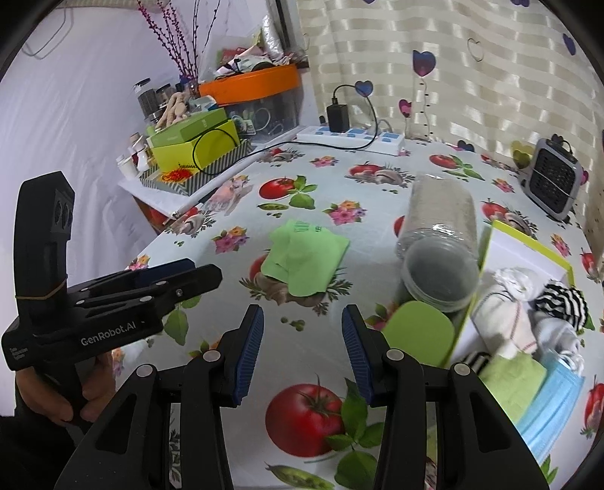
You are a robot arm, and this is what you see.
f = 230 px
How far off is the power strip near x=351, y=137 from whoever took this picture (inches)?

18.2 inches

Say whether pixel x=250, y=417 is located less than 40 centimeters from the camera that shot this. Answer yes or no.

yes

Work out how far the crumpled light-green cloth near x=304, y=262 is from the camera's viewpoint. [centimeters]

26.4 centimeters

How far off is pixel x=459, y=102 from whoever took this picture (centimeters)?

33.8 centimeters

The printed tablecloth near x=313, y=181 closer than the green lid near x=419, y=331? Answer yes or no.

no

